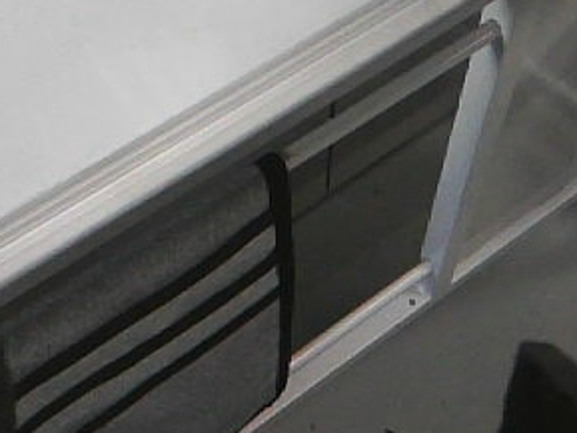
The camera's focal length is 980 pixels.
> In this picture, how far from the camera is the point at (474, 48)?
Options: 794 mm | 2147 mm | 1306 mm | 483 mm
483 mm
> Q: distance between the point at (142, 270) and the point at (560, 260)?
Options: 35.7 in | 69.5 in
35.7 in
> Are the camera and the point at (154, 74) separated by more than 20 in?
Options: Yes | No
No
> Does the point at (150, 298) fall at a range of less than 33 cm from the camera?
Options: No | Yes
No
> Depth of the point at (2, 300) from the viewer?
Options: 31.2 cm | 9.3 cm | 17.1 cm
31.2 cm
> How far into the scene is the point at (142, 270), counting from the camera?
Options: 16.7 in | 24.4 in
16.7 in
